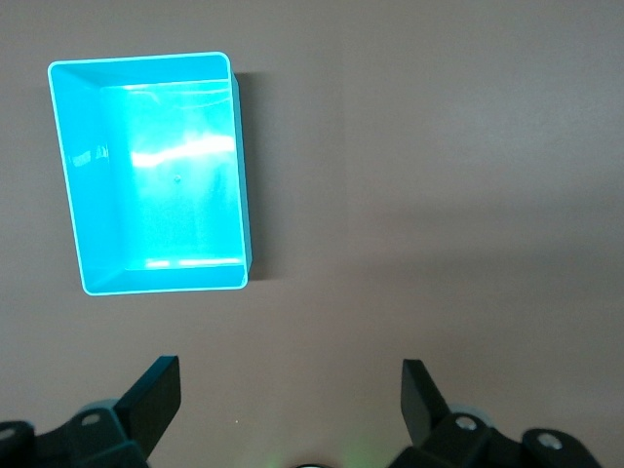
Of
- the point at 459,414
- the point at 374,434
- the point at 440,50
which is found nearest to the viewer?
the point at 459,414

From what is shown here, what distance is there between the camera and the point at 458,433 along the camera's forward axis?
101 mm

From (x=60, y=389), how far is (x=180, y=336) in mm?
244

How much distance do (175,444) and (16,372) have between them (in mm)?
310

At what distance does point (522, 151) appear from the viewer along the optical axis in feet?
2.00

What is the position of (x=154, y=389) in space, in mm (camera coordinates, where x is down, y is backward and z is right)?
(52, -128, -55)

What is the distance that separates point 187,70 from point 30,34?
0.874 ft

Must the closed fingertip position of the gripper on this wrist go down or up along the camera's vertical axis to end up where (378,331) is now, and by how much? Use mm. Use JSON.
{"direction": "down", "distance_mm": 100}

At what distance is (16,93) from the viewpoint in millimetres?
590

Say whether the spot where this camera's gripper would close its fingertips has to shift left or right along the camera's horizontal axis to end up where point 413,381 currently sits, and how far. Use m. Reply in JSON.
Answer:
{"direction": "right", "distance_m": 0.045}

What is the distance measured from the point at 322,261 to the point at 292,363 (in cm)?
19.1

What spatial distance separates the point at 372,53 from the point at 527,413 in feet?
2.25

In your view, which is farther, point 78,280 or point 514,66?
point 78,280

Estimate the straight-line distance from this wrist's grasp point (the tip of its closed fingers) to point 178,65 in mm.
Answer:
491

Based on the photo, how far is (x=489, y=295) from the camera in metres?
0.65

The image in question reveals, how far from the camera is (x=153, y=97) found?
59.1 centimetres

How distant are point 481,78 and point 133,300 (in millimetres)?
680

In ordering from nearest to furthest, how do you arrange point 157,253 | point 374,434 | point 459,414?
1. point 459,414
2. point 157,253
3. point 374,434

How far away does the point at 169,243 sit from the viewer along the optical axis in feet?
2.07

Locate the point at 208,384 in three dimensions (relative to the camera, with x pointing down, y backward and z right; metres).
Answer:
(0.262, -0.674, -0.191)

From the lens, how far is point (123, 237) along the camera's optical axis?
2.063 feet

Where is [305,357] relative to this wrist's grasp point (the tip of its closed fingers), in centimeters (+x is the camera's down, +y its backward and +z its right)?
(14.8, -50.2, -0.6)

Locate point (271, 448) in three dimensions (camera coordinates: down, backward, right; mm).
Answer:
(389, -696, -81)

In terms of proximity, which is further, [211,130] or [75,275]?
[75,275]

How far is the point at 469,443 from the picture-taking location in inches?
3.82

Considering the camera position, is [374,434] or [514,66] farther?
[374,434]

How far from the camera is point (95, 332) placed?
0.66 m
